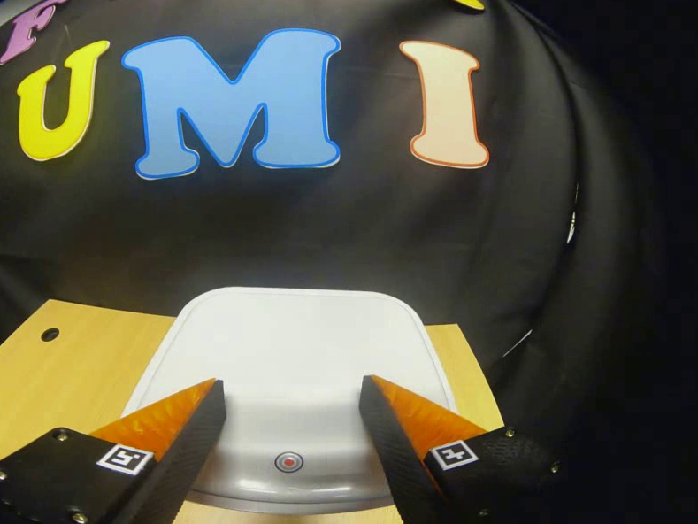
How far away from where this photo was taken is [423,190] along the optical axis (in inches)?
19.97

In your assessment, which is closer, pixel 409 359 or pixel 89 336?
pixel 409 359

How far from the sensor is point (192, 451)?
0.07 metres

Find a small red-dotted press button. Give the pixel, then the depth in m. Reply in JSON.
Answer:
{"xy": [287, 462], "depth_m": 0.122}

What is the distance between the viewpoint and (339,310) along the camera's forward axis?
0.25 m

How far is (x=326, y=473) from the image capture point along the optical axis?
120 mm

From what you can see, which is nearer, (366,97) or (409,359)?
(409,359)

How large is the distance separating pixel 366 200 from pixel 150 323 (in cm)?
54.7

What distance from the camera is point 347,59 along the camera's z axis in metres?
0.36

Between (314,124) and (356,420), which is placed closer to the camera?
(356,420)

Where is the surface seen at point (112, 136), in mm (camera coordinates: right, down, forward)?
(-389, -258, 315)

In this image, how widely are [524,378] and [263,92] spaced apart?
98.2 cm

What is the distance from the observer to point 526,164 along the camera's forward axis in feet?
1.69

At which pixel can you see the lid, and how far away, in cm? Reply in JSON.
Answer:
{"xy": [289, 343], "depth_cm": 21.0}

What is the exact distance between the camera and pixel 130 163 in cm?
35.0

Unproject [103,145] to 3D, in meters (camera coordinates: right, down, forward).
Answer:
(-0.414, -0.245, 0.317)

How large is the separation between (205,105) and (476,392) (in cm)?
76.4

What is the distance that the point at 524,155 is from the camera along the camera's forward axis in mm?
506

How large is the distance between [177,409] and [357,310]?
0.600ft
